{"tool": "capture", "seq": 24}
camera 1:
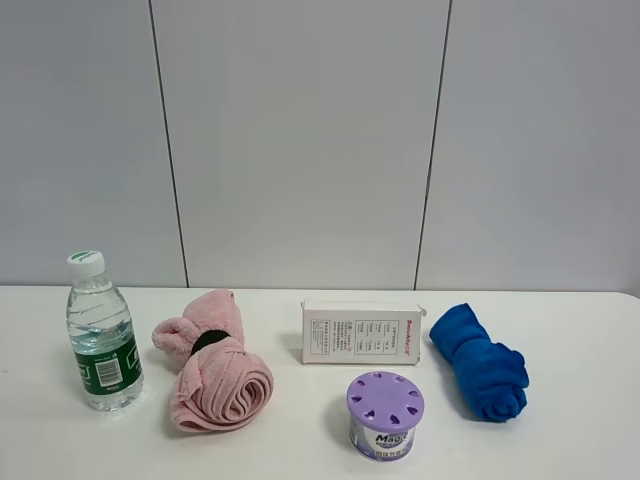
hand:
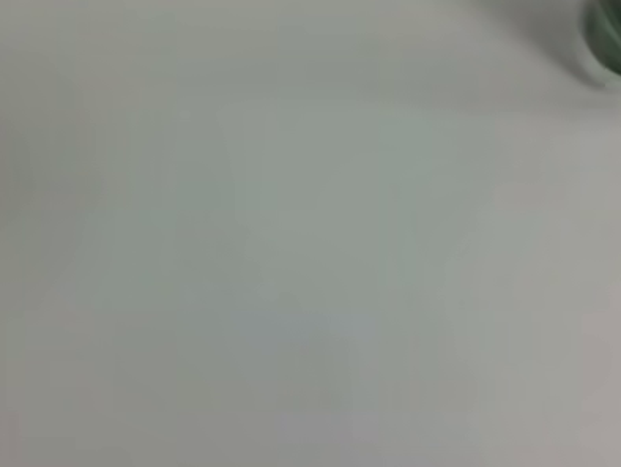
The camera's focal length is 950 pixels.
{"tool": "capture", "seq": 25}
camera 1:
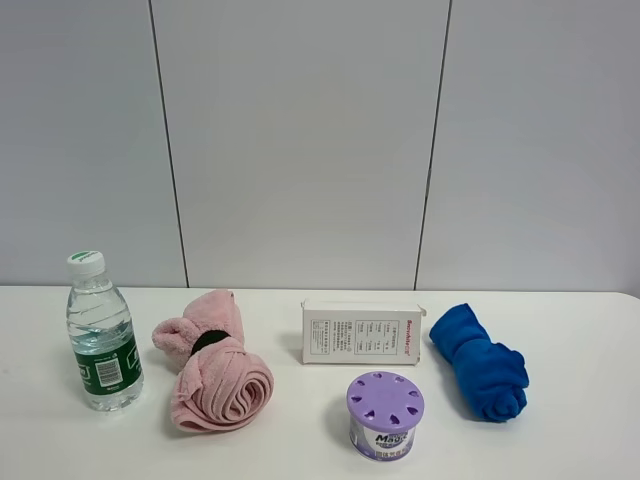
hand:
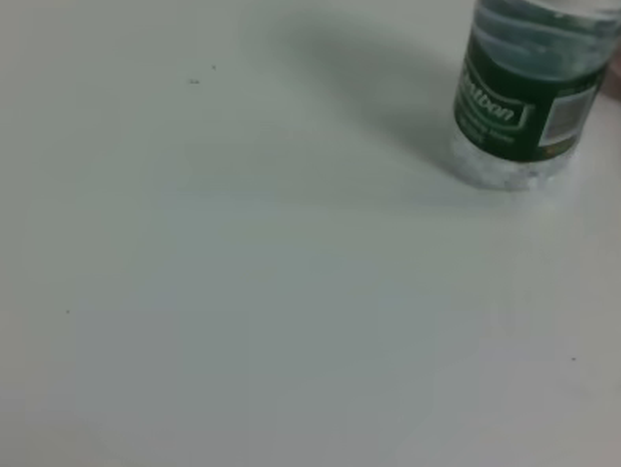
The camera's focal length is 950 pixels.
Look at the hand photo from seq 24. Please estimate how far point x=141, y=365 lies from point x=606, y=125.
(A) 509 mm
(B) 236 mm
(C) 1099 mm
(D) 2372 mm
B
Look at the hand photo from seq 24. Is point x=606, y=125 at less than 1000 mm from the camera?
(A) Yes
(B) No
A
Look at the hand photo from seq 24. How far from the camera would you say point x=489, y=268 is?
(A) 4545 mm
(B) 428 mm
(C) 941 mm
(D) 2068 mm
B
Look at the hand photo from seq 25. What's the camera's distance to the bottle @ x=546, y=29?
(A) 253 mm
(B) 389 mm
B
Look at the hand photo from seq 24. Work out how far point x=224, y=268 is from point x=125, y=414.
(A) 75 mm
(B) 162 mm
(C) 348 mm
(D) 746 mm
A
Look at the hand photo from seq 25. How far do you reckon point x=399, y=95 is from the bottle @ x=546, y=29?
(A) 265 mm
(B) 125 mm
B
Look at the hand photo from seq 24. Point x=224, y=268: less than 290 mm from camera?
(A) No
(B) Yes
A
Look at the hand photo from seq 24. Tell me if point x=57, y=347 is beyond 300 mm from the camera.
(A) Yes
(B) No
A
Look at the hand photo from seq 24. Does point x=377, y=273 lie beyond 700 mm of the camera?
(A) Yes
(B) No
B
